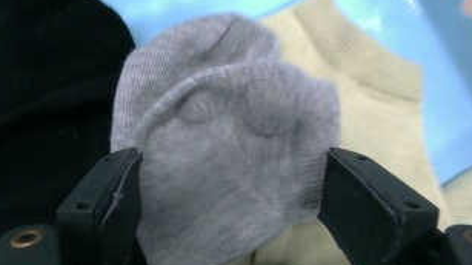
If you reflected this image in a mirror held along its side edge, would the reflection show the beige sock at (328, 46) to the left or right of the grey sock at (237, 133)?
left
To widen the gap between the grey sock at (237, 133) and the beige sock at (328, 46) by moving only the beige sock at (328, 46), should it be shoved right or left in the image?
right
